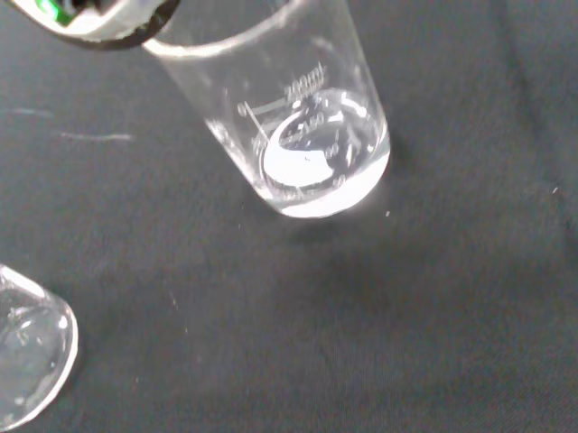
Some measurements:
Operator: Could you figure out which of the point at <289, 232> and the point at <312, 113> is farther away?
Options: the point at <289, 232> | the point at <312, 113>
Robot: the point at <289, 232>
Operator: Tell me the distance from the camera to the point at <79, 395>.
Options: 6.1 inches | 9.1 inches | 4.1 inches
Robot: 9.1 inches
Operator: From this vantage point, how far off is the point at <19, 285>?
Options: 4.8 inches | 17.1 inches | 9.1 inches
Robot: 9.1 inches
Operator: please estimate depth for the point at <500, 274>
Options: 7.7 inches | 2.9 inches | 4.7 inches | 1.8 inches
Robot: 7.7 inches
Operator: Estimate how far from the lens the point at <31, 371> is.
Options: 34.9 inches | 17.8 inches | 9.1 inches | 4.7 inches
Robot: 9.1 inches
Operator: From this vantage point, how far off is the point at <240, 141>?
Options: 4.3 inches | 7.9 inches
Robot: 7.9 inches
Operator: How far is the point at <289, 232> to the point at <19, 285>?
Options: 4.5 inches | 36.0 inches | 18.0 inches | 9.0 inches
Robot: 4.5 inches
